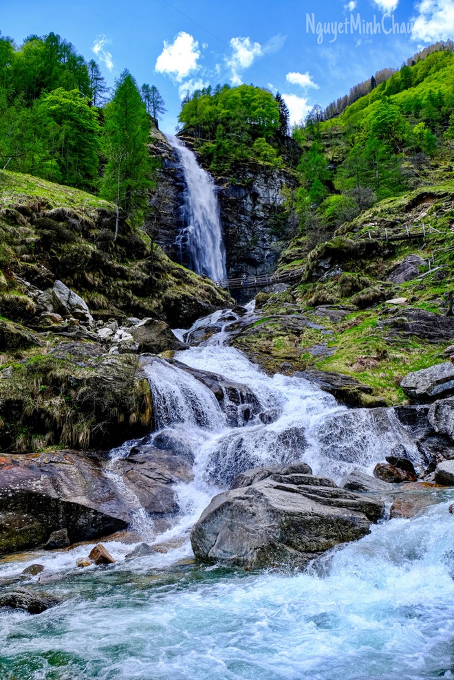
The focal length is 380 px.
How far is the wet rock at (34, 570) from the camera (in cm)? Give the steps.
Opposite edges: (24, 574), (41, 564)
Real span ≈ 34.5 cm
Span in the image = √((41 - 24)² + (574 - 564)²) = 20 px
Depth = focal length · real span / span in the image = 380 · 34.5 / 20 = 655.5 cm
